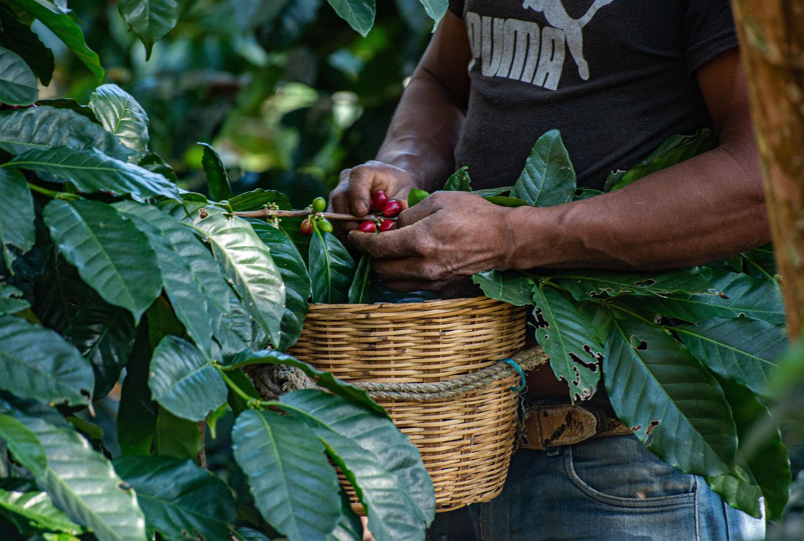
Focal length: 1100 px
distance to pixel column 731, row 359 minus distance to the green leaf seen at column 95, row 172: 0.18 m
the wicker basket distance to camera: 1.02 m
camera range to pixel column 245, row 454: 0.83 m
